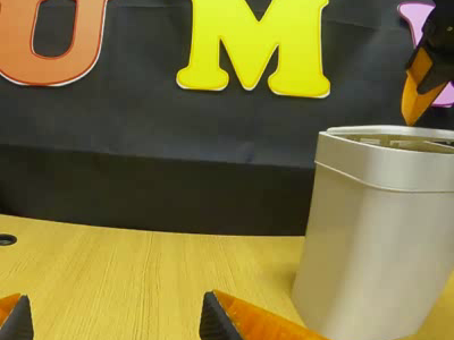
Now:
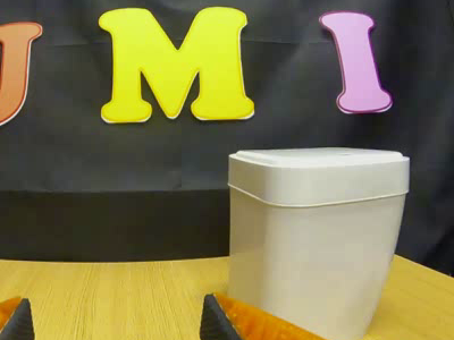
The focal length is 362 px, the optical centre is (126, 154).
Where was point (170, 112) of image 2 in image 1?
[247, 84]
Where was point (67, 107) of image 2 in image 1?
[141, 69]
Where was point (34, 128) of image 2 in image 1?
[105, 88]
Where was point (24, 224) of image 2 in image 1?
[87, 188]
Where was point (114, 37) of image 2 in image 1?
[194, 3]
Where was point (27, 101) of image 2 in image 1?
[100, 60]
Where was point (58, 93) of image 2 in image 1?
[132, 54]
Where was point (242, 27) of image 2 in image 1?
[323, 6]
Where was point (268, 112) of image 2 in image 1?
[343, 94]
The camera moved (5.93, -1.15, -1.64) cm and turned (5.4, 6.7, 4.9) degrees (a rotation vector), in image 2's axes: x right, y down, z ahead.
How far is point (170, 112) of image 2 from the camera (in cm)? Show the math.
Match in image 1: (247, 84)
Lens distortion: too large to triangulate
Estimated depth ≈ 75.0 cm
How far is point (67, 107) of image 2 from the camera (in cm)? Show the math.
Match in image 1: (141, 69)
Lens distortion: too large to triangulate
Estimated depth ≈ 75.3 cm
